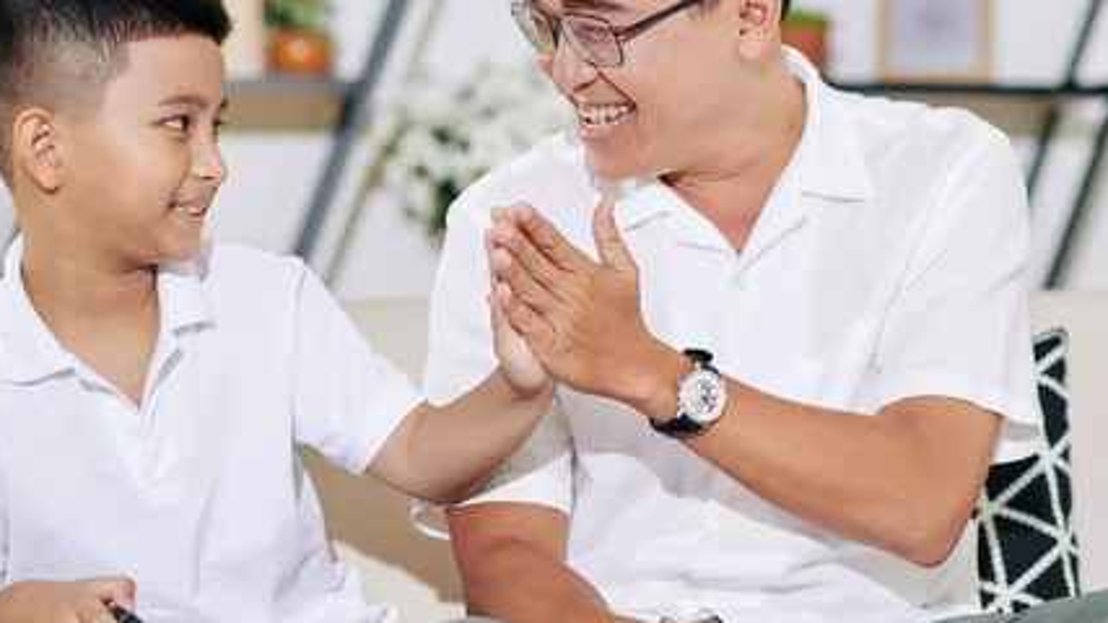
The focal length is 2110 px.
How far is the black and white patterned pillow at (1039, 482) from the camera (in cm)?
220.1
